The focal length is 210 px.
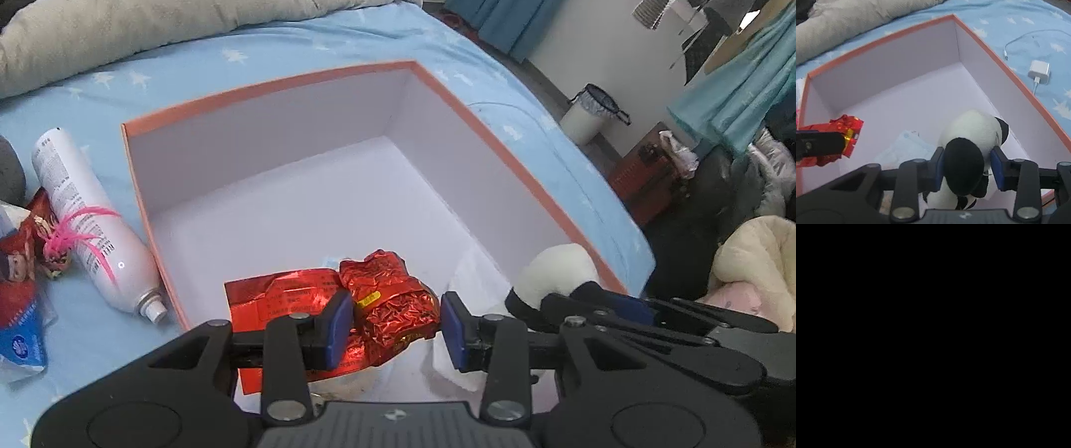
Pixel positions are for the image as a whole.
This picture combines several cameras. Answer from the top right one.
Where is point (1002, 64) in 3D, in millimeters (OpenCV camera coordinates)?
(87, -61, 256)

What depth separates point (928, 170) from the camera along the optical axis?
0.098 m

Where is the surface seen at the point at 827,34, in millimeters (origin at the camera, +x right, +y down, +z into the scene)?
(-328, -223, 550)

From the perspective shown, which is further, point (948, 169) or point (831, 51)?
point (831, 51)

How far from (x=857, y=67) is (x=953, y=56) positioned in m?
0.196

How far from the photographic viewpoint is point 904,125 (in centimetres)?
37.7

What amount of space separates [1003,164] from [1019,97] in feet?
0.564

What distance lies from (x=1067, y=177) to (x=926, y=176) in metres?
0.061

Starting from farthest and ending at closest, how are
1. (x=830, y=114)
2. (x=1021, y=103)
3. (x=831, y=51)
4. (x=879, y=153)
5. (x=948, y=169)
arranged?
(x=831, y=51) → (x=830, y=114) → (x=879, y=153) → (x=1021, y=103) → (x=948, y=169)

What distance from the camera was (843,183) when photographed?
79 millimetres

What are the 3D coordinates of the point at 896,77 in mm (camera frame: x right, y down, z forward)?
(-76, -69, 426)

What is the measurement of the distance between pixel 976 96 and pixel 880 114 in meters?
0.186

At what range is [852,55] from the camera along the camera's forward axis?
1.181ft

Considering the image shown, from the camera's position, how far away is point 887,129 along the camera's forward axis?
0.378 metres

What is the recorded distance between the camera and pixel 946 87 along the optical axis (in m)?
0.410

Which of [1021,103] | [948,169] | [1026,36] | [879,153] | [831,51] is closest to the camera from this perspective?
[948,169]

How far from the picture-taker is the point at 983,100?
37.1 centimetres

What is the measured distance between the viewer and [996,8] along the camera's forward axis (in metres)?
0.574

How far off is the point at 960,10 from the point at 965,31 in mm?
304

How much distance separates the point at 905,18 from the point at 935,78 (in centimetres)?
29.3

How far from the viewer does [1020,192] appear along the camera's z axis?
0.216ft

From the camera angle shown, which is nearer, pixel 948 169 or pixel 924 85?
pixel 948 169
